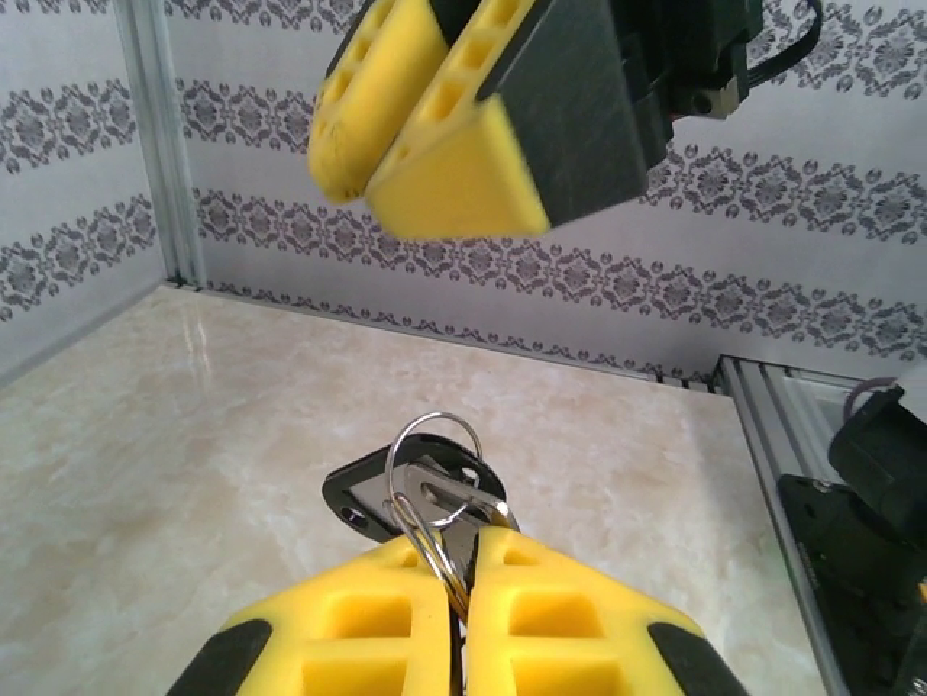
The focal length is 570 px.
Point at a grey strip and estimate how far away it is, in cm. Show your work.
Position in the image: (142, 29)
Opposite edges: (142, 146), (181, 138)
Span in the image = √((181 - 142)² + (146 - 138)²) = 40 px
Actual span ≈ 4.8 cm
Depth = focal length · actual span / span in the image = 570 · 4.8 / 40 = 68.4 cm
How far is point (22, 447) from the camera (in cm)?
47.3
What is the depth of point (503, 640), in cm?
6.1
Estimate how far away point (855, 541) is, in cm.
39.5
